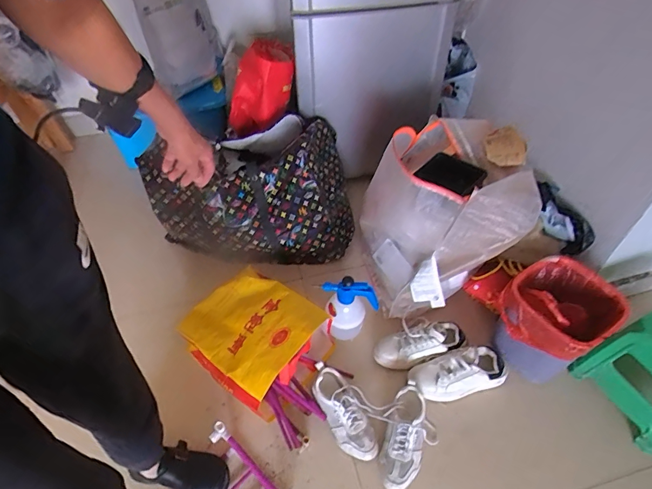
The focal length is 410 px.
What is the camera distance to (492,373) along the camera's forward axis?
1.145 meters

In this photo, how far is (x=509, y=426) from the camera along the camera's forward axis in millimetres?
1170

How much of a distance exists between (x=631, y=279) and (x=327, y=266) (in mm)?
1070

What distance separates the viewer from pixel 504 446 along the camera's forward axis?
1137 millimetres

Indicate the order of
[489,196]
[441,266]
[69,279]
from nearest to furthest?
[69,279] → [489,196] → [441,266]

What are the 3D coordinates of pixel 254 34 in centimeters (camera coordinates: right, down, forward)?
(-33.2, -97.7, 188.5)

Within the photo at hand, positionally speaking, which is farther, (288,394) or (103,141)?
(103,141)

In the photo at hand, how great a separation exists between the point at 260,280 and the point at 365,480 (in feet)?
2.035

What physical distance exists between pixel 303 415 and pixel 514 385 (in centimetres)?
64.3

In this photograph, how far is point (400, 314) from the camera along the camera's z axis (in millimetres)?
1299

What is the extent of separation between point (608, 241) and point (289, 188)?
101.1 centimetres

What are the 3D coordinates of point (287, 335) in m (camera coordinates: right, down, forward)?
(-0.105, 0.247, 1.100)

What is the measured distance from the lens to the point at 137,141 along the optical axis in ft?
5.973

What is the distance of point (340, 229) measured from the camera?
4.921 feet

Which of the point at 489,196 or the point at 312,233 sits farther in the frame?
the point at 312,233

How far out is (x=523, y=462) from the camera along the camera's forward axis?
1.118m

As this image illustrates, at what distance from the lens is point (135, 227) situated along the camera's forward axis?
2.078 m

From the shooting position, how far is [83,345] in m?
0.527

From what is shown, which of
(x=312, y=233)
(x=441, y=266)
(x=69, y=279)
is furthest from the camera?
(x=312, y=233)

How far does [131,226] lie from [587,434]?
81.53 inches

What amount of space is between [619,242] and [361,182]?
3.109 ft

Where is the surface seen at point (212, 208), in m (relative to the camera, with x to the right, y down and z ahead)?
(-0.359, -0.114, 1.287)

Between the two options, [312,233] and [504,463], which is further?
[312,233]
